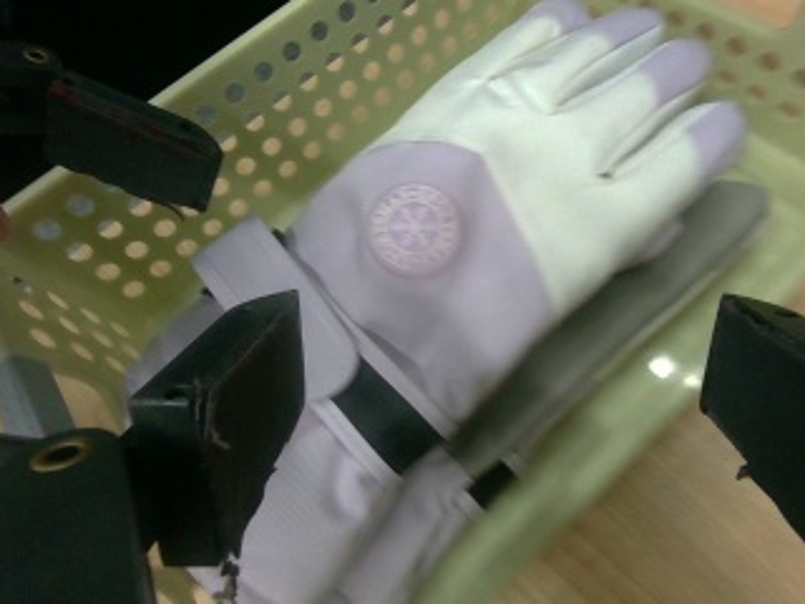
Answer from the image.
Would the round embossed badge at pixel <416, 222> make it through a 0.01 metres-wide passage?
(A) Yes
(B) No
B

